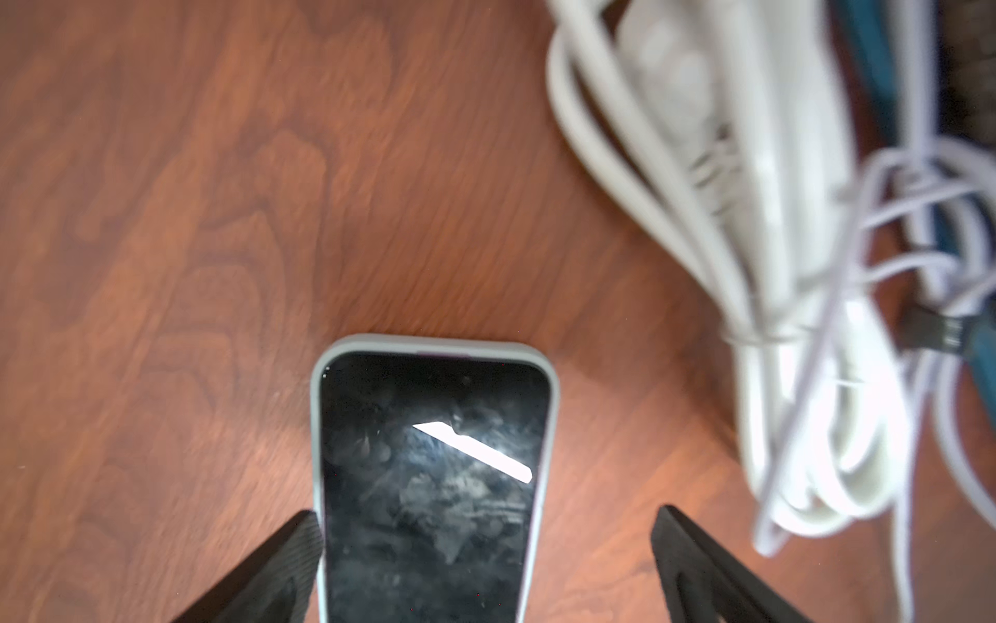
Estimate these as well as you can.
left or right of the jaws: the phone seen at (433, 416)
left
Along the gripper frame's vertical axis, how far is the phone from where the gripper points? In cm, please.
Should be 1.2 cm up.
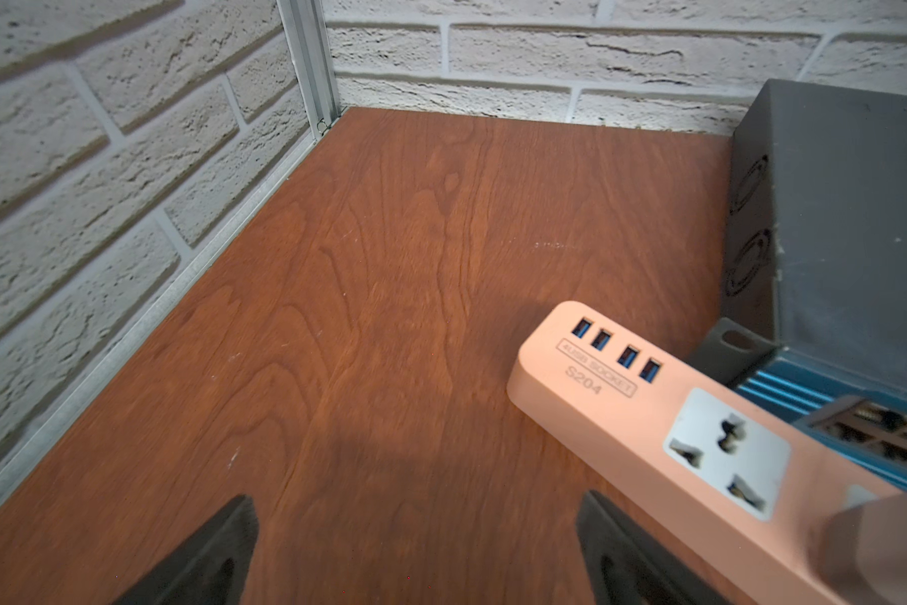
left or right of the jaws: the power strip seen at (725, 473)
right
